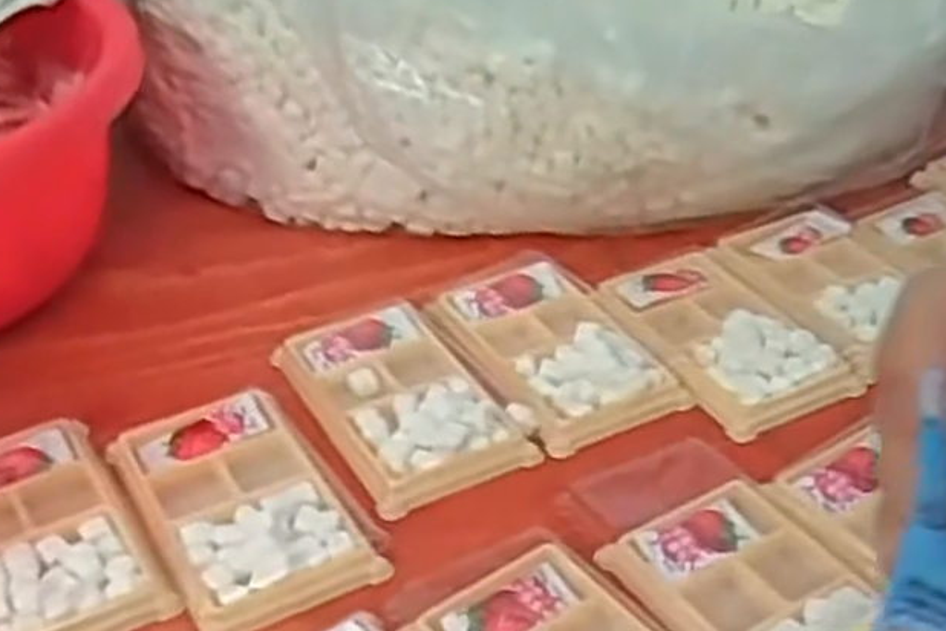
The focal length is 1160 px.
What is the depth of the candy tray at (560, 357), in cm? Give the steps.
Endpoints: (429, 304), (692, 406)
True size ≈ 14.4 cm
Apparent size = √((692 − 429)² + (406 − 304)²) = 282 px
Depth = focal length × true size / apparent size = 1160 × 14.4 / 282 = 59.2 cm
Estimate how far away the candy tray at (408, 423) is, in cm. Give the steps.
Endpoints: (274, 354), (544, 457)
True size ≈ 14.1 cm
Apparent size = √((544 − 274)² + (457 − 354)²) = 289 px
Depth = focal length × true size / apparent size = 1160 × 14.1 / 289 = 56.6 cm
